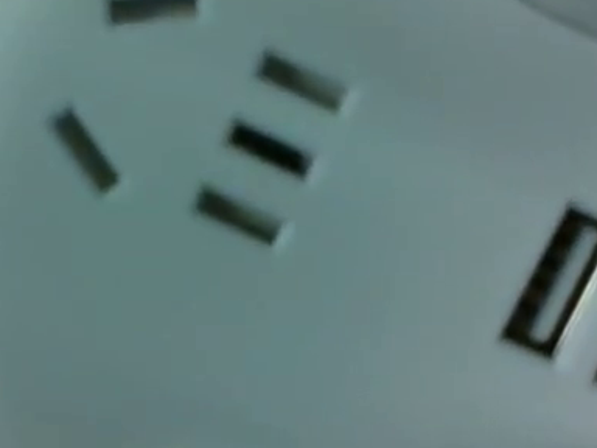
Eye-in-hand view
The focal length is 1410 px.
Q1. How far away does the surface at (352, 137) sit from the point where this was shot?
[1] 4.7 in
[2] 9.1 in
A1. 1

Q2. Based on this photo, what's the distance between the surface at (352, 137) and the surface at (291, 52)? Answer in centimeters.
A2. 0.9 cm

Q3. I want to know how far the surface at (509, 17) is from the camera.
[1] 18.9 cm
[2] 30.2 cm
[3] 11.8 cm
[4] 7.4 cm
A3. 3

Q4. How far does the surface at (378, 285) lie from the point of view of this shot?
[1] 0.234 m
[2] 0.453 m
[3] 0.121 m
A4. 3

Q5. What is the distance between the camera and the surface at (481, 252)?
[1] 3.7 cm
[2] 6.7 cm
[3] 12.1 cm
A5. 3

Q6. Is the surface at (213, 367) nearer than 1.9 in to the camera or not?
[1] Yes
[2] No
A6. 2

